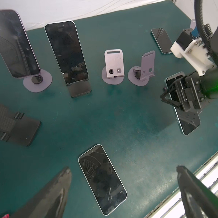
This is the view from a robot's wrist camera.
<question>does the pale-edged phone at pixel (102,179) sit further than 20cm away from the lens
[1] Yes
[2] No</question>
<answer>1</answer>
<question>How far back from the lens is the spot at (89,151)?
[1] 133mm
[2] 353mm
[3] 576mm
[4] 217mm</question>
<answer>2</answer>
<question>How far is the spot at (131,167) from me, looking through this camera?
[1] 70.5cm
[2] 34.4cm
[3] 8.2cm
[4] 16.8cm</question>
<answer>2</answer>
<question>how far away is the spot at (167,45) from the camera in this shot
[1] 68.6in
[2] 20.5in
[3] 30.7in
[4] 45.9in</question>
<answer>2</answer>
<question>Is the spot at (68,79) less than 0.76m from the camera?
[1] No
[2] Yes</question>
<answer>2</answer>
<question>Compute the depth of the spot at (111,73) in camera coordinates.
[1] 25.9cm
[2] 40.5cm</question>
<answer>2</answer>
